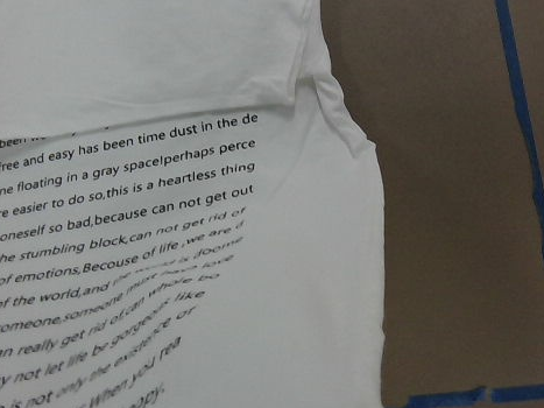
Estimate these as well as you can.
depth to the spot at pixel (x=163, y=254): 17.6 inches
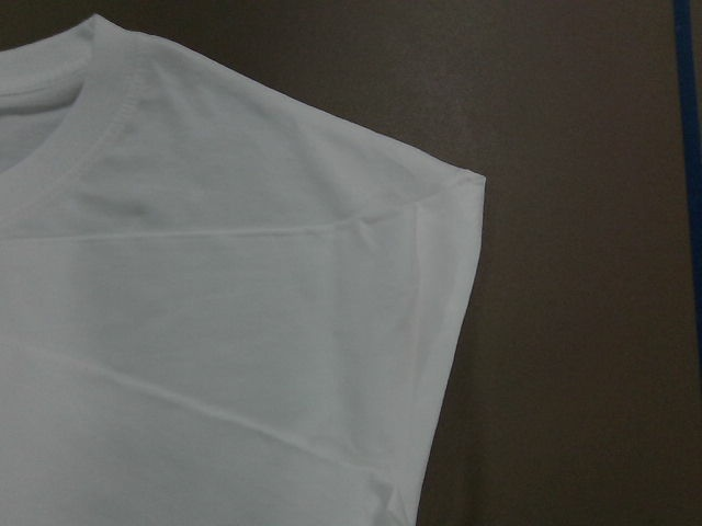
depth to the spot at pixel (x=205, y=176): 9.9 inches
